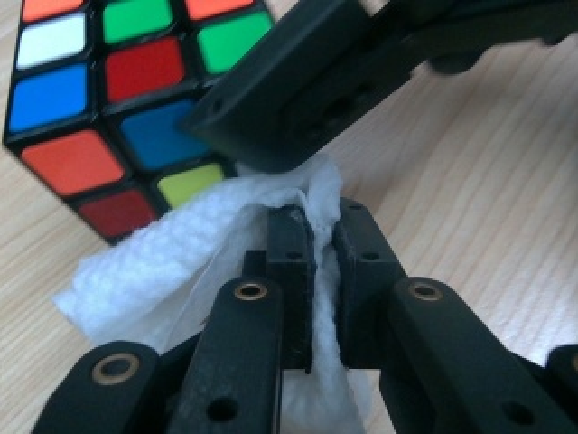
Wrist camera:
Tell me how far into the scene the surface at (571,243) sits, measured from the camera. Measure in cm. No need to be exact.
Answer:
14 centimetres
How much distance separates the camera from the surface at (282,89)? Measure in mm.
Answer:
65 millimetres
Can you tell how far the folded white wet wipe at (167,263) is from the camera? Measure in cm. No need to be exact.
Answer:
8 centimetres
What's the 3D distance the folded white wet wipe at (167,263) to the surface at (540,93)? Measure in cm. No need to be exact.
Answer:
18 centimetres
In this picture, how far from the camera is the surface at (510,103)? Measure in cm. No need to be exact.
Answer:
17 centimetres
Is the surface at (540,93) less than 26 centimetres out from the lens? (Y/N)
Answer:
Y
